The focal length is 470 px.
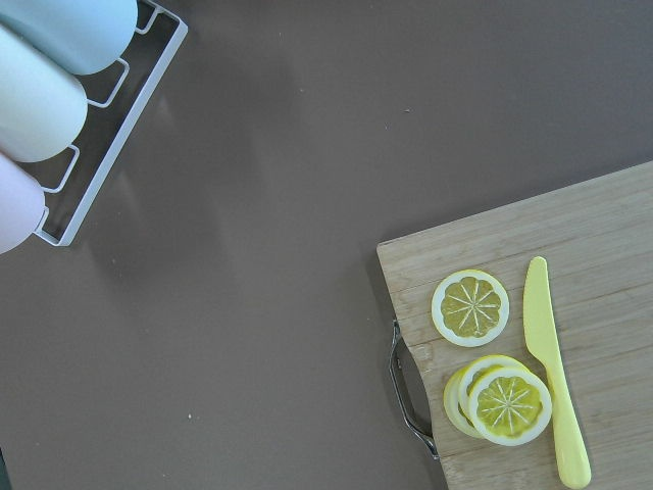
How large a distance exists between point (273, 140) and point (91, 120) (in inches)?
6.65

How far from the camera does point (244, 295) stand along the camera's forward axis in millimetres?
406

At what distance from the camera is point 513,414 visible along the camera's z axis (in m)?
0.346

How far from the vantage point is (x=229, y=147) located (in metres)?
0.409

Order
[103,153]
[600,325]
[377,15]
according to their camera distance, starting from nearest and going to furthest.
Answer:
1. [600,325]
2. [377,15]
3. [103,153]

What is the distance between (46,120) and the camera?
326 mm

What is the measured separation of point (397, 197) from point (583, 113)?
6.14 inches

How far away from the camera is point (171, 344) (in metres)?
0.415

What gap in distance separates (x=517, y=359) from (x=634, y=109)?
211 millimetres

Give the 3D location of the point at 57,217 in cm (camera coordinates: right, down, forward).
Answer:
(-24.4, -2.7, 43.0)

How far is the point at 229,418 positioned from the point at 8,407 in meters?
0.213

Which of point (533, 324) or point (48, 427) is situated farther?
point (48, 427)

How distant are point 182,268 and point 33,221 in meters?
0.118

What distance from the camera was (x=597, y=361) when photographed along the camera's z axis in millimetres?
351

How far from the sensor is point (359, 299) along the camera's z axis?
39.1cm

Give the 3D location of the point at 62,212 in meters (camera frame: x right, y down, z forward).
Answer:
(-0.239, -0.032, 0.429)

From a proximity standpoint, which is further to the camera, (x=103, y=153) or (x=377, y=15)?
(x=103, y=153)

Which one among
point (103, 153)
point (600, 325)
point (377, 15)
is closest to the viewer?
point (600, 325)

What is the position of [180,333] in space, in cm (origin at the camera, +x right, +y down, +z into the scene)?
(-12.8, 7.4, 41.4)

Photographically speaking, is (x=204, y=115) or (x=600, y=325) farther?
(x=204, y=115)

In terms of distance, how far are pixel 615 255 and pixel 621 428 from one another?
127 mm

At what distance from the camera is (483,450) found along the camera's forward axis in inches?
14.22

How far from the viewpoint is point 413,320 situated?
0.371m
